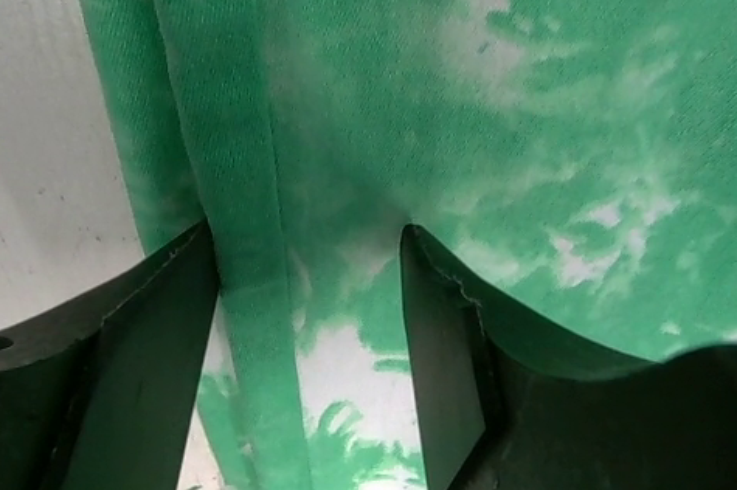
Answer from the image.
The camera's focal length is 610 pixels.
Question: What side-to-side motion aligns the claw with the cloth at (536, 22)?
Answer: right 47 mm

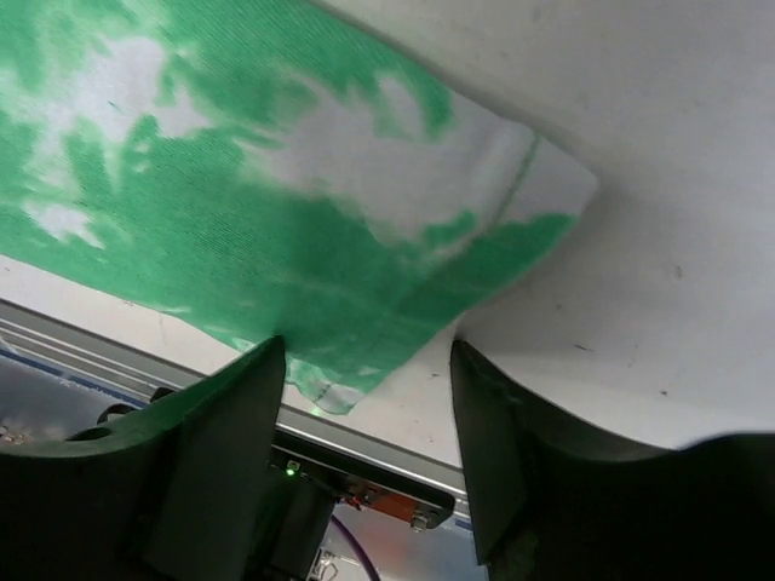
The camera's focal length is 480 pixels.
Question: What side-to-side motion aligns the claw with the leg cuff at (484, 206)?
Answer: right 26 mm

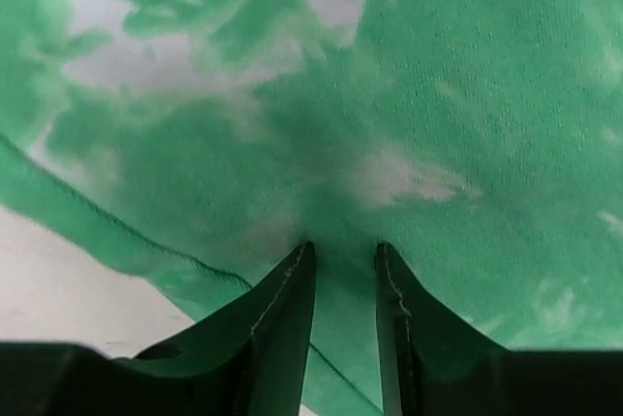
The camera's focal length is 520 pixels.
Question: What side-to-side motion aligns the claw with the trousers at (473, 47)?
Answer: right 33 mm

